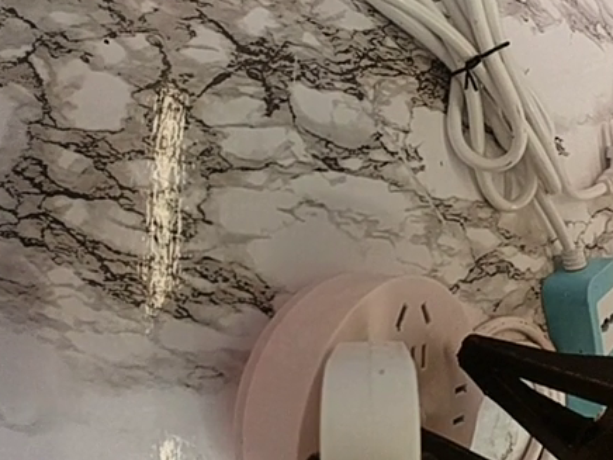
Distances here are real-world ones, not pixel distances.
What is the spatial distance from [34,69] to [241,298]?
0.11 meters

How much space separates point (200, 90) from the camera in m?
0.16

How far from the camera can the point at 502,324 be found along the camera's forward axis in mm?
216

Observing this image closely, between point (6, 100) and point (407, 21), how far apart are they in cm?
16.3

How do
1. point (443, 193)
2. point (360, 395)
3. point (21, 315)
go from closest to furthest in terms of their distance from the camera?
1. point (360, 395)
2. point (21, 315)
3. point (443, 193)

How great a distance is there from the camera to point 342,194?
185 mm

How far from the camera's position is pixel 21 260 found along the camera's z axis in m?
0.13

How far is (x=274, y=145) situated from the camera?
174 millimetres

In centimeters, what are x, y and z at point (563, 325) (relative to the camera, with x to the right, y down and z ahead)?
(13.9, 5.3, 22.9)

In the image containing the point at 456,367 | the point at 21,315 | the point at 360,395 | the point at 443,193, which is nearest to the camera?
the point at 360,395

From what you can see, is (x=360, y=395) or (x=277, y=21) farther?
(x=277, y=21)

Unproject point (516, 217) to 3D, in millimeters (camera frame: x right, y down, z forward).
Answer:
(110, -7, 232)

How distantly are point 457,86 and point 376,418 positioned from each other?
17.9 centimetres

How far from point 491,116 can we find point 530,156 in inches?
1.08

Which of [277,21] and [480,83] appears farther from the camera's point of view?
[480,83]

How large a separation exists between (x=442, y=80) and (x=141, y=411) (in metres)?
0.19

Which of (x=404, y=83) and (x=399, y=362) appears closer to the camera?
(x=399, y=362)

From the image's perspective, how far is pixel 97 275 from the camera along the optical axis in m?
0.14

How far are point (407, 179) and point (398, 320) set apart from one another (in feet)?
0.26

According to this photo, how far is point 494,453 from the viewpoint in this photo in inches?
8.48

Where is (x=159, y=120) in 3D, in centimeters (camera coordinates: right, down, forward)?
(-5.1, -3.7, 15.6)

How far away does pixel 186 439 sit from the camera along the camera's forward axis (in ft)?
0.50

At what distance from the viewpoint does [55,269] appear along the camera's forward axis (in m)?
0.14
